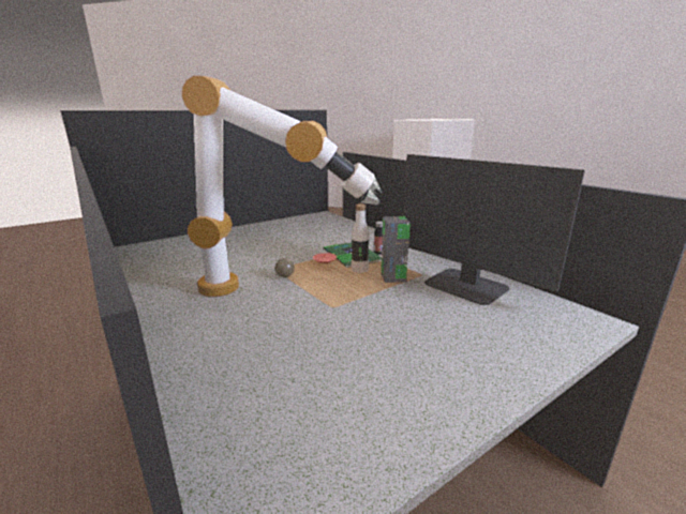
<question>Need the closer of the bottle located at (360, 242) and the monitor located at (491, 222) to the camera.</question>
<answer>monitor</answer>
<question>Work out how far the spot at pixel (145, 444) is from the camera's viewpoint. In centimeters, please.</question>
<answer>27.1</answer>
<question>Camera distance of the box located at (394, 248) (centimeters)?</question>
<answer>118.3</answer>
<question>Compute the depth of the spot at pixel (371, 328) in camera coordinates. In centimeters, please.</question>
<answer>96.9</answer>
